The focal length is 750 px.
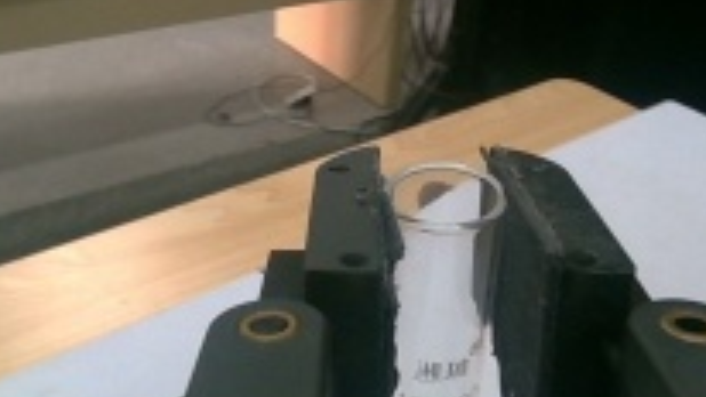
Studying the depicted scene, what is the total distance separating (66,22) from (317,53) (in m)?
0.91

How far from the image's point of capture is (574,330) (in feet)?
0.26

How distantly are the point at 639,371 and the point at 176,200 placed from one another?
160.1 centimetres

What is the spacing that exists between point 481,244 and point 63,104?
2.03 metres

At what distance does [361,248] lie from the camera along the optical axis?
85 mm

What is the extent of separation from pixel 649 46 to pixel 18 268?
1191 mm

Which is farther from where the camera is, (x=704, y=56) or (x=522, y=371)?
(x=704, y=56)

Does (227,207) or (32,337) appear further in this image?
(227,207)

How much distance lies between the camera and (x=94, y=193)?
5.330 feet

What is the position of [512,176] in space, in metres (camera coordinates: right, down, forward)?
(0.021, -0.003, 0.099)

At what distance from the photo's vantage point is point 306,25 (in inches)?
88.64

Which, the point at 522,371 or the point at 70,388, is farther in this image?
the point at 70,388

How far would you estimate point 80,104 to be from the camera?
6.417 feet

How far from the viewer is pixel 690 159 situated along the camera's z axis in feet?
1.74

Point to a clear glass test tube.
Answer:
(430,357)

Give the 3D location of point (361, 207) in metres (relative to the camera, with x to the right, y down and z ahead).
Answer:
(0.001, 0.001, 0.094)

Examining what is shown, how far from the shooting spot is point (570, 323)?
79mm

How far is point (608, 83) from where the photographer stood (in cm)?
141.0
